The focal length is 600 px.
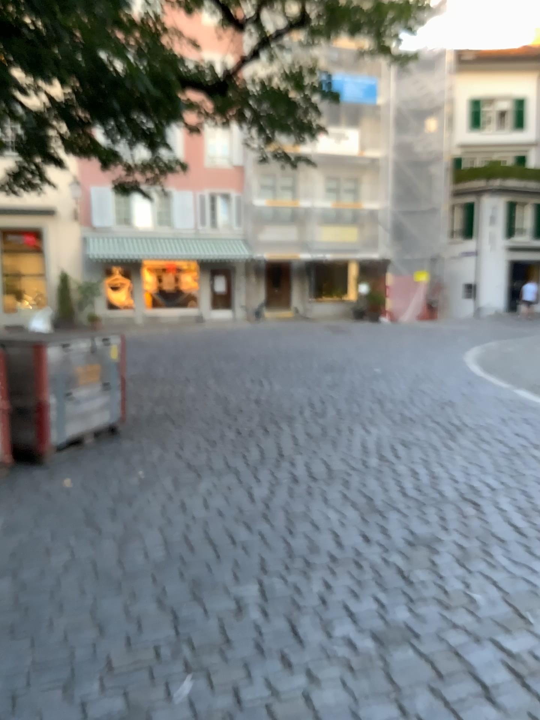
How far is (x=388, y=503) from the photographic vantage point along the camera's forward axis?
3965 mm

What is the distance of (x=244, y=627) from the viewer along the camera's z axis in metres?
2.50

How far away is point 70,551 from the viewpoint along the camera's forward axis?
3.26 metres

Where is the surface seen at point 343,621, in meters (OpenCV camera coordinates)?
(0.31, 1.13, 2.53)

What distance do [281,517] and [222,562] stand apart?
708 millimetres

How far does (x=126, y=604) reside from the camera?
270 centimetres

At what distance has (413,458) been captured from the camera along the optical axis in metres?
4.98

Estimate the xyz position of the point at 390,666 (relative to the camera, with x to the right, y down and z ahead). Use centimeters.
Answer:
(45, 116, 222)

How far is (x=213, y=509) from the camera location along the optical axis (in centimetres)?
390

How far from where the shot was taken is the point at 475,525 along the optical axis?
3557 millimetres

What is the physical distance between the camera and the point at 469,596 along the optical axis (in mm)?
2730

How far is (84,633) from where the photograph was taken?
247 centimetres

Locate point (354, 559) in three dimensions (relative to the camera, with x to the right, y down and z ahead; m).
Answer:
(0.44, 1.08, 3.13)

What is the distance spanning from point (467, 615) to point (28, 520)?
8.41 feet

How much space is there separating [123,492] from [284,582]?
5.58 feet
